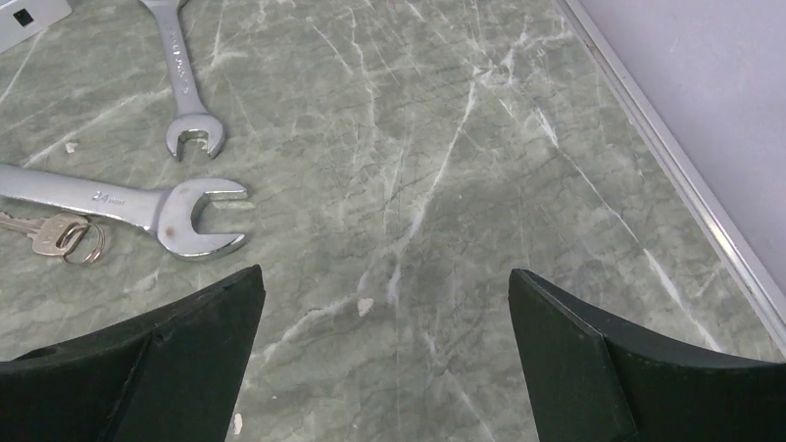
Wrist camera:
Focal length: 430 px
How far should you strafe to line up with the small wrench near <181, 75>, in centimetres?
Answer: Should be 13.6 centimetres left.
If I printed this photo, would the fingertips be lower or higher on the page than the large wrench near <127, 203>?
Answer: The fingertips are lower in the photo.
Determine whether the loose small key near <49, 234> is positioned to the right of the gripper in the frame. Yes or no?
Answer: No.
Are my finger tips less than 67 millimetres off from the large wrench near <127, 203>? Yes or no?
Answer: No.
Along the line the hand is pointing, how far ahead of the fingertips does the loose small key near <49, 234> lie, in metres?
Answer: About 0.052 metres along the axis.
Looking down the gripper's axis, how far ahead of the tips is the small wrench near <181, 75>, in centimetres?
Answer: About 16.3 centimetres along the axis.
